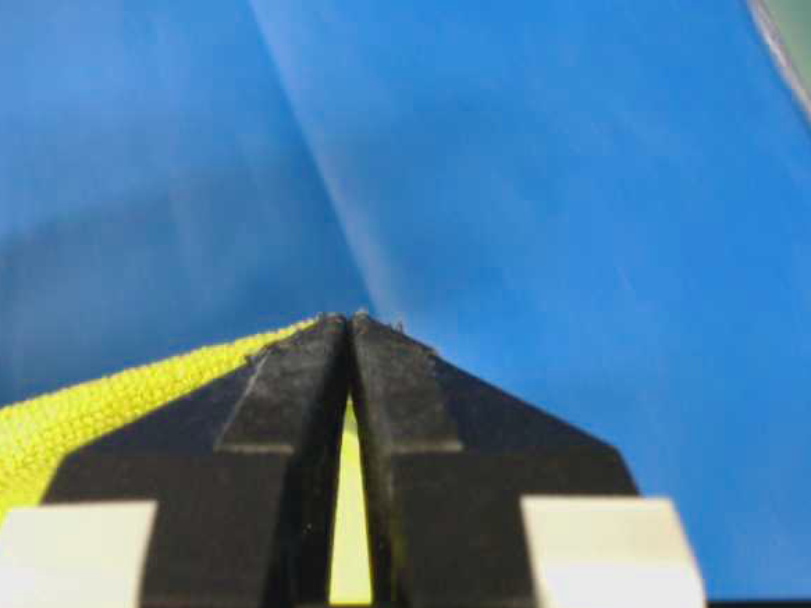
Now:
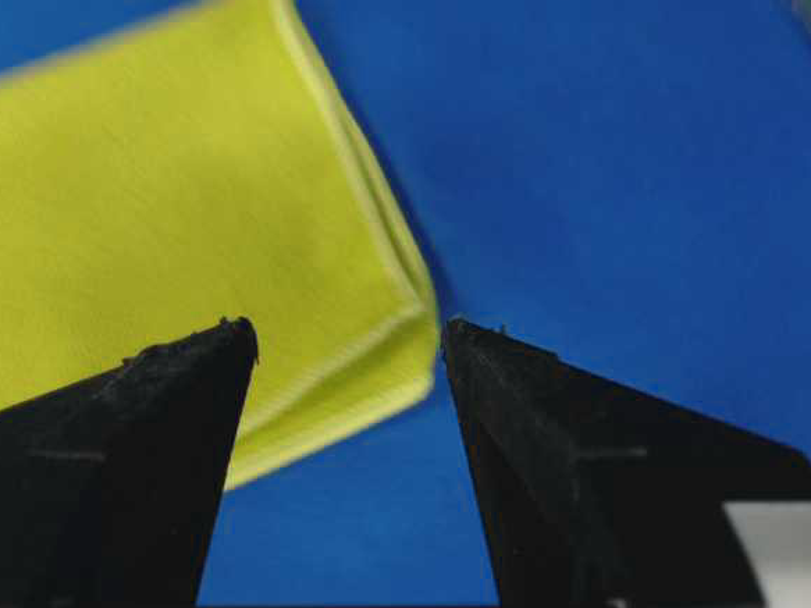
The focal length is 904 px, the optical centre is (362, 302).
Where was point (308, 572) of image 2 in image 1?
out of view
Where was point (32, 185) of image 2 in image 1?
out of view
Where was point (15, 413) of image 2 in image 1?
on the gripper
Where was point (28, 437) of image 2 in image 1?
on the gripper
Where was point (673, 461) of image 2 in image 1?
on the gripper
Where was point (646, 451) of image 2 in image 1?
on the gripper
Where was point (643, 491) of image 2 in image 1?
on the gripper
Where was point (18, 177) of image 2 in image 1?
out of view
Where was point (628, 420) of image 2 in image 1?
on the gripper
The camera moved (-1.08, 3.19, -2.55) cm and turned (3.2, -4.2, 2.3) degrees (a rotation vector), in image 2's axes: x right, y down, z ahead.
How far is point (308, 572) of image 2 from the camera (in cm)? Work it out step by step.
Same point in image 1: out of view, so can't triangulate
Depth by eye ≈ 27.3 cm
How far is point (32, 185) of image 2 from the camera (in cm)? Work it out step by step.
Same point in image 1: out of view, so can't triangulate
Depth by eye ≈ 29.1 cm
